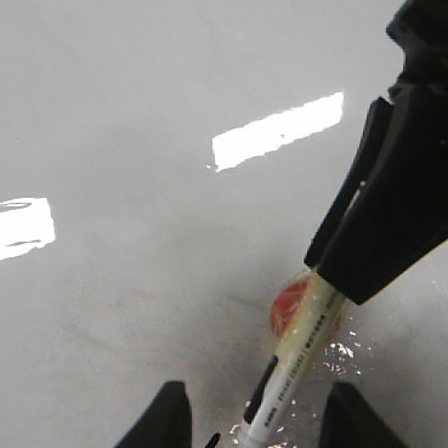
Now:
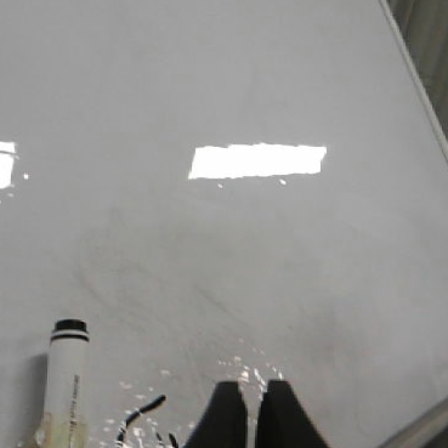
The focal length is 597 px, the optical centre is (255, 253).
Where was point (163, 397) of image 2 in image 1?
[217, 436]
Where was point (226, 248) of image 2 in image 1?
[241, 236]
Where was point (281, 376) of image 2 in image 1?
[348, 364]
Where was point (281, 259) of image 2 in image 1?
[310, 227]
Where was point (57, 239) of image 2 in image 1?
[31, 294]
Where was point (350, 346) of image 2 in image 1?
[423, 298]
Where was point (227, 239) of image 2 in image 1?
[240, 226]
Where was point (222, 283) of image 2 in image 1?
[249, 277]
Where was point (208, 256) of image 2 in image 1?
[222, 253]
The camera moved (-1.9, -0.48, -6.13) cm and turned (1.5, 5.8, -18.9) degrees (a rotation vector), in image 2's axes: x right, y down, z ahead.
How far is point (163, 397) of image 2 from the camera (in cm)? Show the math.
In image 1: (217, 436)
Lens distortion: small
With the camera's turn undone = (217, 436) rotated by (-1.5, -5.8, 18.9) degrees = (95, 423)
Parallax in x = 95 - 163 = -68 px
Pixels from centre = 95 - 255 = -160 px
Depth = (focal length * move right - pixels from centre * move ahead) / parallax = (597 * (-1.9) - (-160) * (-6.13)) / (-68) = (-1134.3 - 980.8) / (-68) = -2115.1 / (-68) = 31.1 cm
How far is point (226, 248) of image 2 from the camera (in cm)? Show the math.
In image 1: (241, 236)
Lens distortion: small
With the camera's turn undone = (241, 236) rotated by (-1.5, -5.8, 18.9) degrees = (185, 238)
Parallax in x = 185 - 226 = -41 px
Pixels from centre = 185 - 255 = -70 px
Depth = (focal length * move right - pixels from centre * move ahead) / parallax = (597 * (-1.9) - (-70) * (-6.13)) / (-41) = (-1134.3 - 429.1) / (-41) = -1563.4 / (-41) = 38.1 cm
